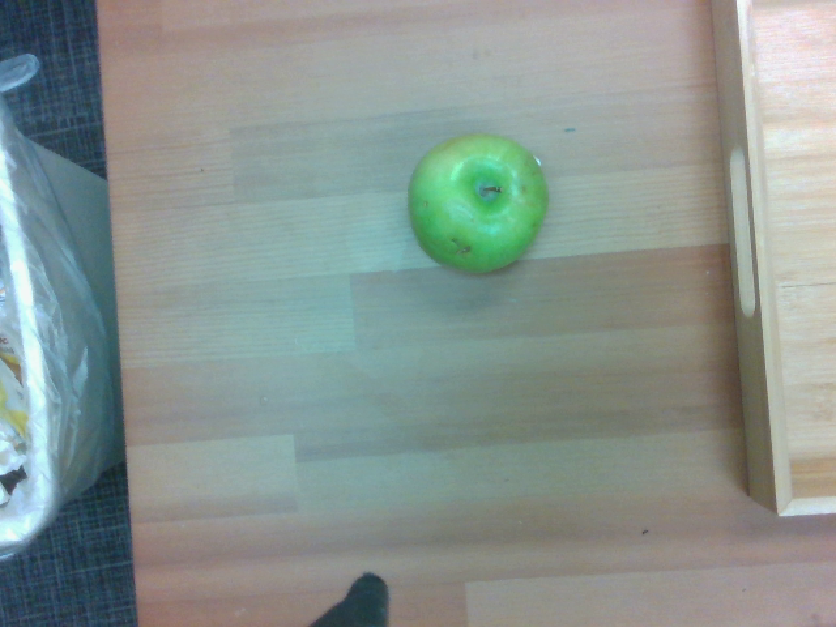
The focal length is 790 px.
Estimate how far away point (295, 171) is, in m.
0.42
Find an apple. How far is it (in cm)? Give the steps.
Position in the image: (478, 201)
Edge pixels: (408, 204), (546, 204)
Apparent span = 546 - 408 = 138 px
Physical span ≈ 6.8 cm
Distance = focal length × physical span / apparent span = 790 × 6.8 / 138 = 38.9 cm
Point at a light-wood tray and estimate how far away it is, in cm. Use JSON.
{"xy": [763, 260], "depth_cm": 37.4}
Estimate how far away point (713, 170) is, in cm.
41.8
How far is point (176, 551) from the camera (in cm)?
41.9
